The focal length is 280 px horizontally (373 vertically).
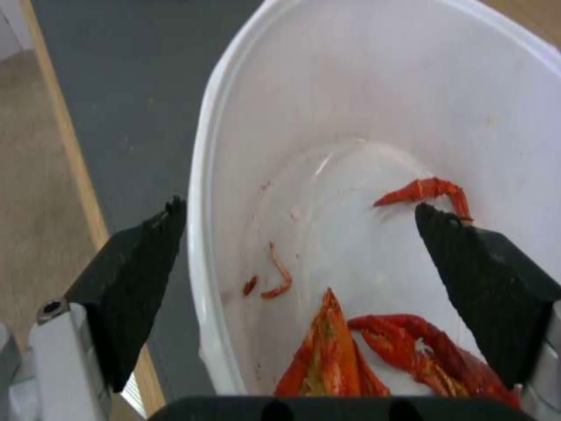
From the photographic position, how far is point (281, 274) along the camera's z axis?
18.7cm

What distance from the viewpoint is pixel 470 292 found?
0.095 metres

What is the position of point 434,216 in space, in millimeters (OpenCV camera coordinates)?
(63, 2, 115)

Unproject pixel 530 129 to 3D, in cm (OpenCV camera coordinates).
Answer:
(15.4, -3.7, 17.4)

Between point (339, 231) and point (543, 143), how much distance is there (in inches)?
5.07

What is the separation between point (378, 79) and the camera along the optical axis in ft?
0.674

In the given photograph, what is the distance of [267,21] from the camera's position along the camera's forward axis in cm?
15.2

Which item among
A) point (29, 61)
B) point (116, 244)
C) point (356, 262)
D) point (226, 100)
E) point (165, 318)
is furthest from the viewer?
point (29, 61)

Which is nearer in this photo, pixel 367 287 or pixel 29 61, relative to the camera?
pixel 367 287

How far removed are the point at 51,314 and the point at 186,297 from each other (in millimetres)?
112

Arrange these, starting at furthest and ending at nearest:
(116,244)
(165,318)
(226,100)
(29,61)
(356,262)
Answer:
(29,61)
(356,262)
(165,318)
(226,100)
(116,244)

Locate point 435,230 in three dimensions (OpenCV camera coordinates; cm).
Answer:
(6.2, 0.6, 11.3)

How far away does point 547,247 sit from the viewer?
17.0 centimetres

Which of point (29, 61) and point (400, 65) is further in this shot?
point (29, 61)

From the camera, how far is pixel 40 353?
6.3cm

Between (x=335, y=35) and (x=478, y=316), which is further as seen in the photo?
(x=335, y=35)

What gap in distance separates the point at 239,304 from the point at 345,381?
6.7 cm

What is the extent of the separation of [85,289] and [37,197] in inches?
44.66

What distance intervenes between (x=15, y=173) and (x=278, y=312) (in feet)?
3.876

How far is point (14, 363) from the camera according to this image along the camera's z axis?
0.069 m

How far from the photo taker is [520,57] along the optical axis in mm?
167

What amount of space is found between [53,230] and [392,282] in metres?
1.064

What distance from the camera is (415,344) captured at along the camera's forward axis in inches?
6.61
